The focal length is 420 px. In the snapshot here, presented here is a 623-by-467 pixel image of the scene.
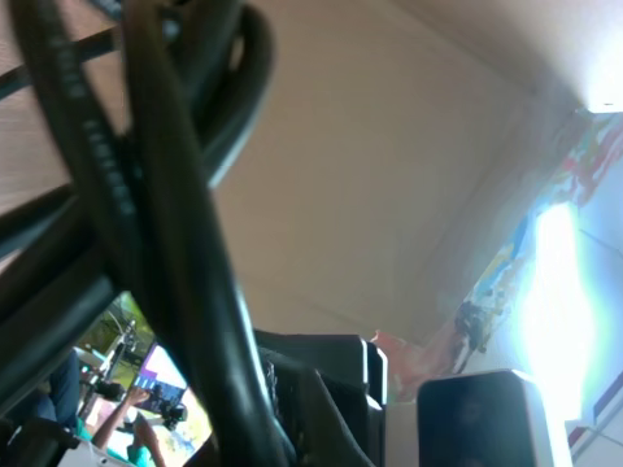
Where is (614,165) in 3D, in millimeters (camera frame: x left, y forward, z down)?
(-1720, 2473, -388)

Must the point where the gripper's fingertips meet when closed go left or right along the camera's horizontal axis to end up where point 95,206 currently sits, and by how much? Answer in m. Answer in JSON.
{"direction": "left", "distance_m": 0.027}

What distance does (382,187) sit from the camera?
0.938 meters

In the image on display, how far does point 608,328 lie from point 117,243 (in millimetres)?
3143

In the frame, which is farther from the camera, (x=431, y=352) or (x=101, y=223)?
(x=431, y=352)

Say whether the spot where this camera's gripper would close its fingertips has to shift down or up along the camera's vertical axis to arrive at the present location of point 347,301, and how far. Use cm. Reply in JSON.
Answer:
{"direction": "down", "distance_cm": 12.9}

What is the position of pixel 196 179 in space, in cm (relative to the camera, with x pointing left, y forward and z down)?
(1.7, 6.3, -0.8)

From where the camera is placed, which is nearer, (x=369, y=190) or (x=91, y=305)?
(x=91, y=305)

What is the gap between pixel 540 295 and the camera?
2.316 meters

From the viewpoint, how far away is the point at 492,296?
106.05 inches

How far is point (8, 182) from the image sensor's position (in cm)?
36.8

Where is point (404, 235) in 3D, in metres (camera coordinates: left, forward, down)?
(-0.210, 0.976, 0.005)

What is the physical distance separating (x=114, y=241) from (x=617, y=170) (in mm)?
3011

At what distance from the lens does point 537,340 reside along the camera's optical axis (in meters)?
2.202

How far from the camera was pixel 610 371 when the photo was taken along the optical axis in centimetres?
233.1

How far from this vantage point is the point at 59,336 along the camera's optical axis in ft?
0.220

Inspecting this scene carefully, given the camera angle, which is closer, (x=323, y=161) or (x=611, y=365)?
(x=323, y=161)

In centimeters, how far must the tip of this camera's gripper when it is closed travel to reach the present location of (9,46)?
32.3

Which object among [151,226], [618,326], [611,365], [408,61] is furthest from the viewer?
[618,326]

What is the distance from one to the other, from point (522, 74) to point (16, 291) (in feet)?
3.236

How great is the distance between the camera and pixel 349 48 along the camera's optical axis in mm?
849

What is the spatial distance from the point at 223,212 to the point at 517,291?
2.337 meters

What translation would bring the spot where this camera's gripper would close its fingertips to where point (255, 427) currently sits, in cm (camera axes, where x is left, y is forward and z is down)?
(0.2, -3.4, -0.6)

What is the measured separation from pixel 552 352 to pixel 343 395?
7.707 ft

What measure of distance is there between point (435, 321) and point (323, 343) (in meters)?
0.952

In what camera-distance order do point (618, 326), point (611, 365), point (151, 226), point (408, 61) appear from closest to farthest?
point (151, 226), point (408, 61), point (611, 365), point (618, 326)

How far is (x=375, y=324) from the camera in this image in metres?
1.040
